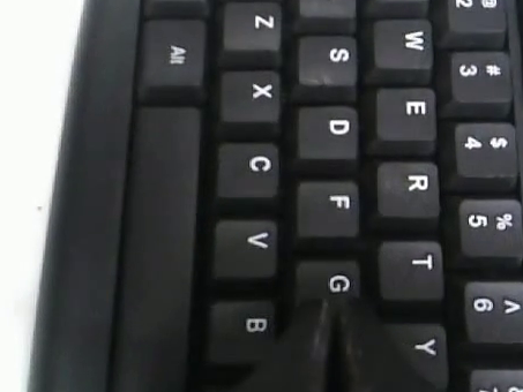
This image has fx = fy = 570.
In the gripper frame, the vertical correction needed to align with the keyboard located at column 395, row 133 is 4 cm up.
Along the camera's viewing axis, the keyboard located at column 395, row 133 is 14 cm out.
